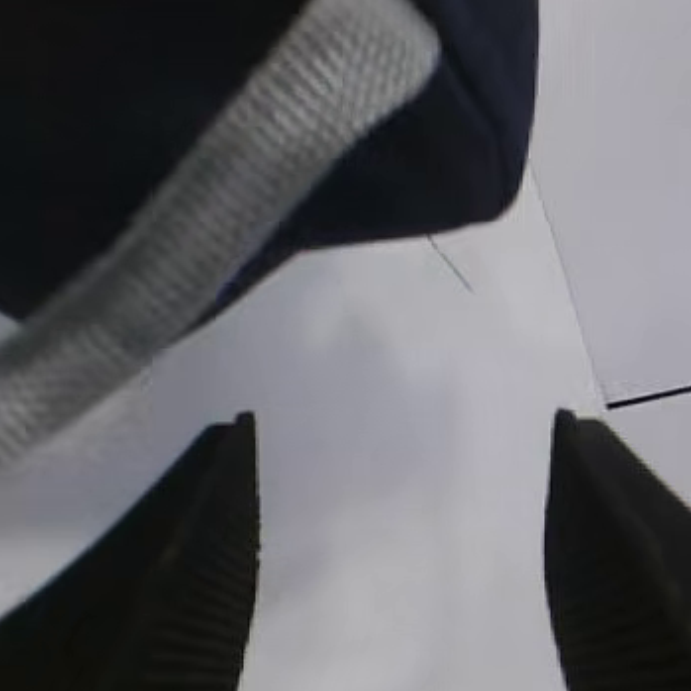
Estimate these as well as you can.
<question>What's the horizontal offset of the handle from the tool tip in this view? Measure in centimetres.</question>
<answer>left: 3.9cm</answer>
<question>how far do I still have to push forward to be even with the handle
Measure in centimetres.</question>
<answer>approximately 1.9cm</answer>
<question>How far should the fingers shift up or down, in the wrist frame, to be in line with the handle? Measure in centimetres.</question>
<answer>up: 1.4cm</answer>
